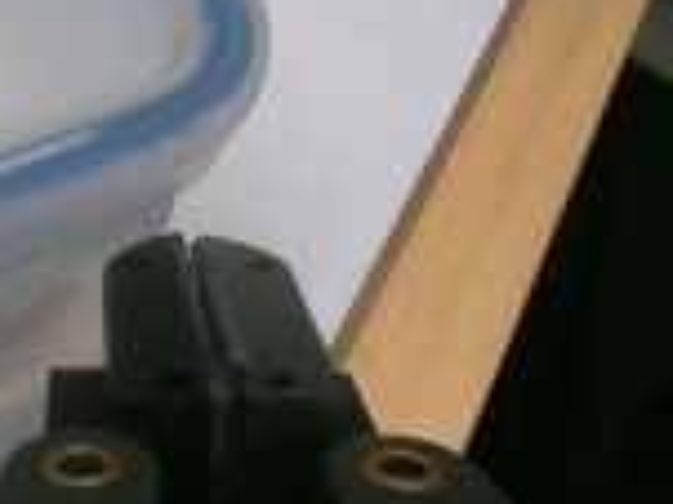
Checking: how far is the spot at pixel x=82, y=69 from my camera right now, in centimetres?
18.9 cm.
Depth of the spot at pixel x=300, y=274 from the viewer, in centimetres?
18.3 cm.
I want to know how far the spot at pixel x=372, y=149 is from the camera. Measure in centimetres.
20.5 cm.
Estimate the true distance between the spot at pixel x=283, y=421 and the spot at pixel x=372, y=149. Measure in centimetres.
12.5 cm.
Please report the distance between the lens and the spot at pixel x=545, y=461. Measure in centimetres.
31.3 cm.
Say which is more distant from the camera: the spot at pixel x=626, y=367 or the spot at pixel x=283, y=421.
The spot at pixel x=626, y=367.
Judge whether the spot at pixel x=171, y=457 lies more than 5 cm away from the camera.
Yes.
